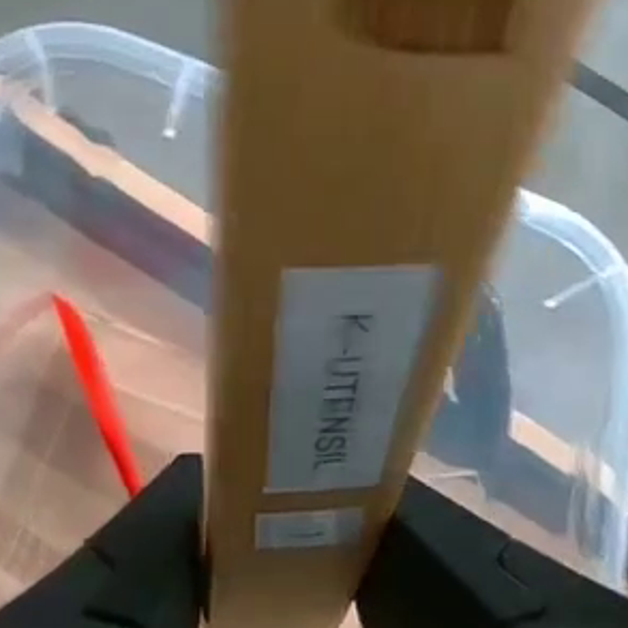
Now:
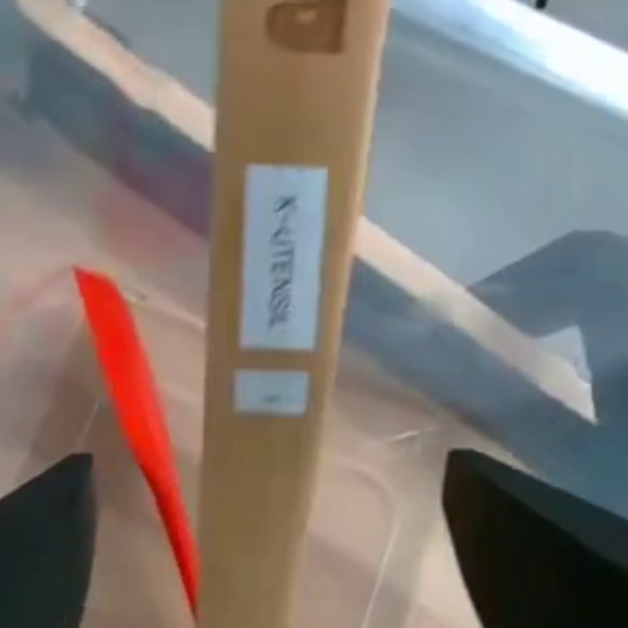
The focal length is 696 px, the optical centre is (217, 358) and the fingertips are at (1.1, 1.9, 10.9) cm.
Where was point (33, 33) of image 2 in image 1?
[26, 134]
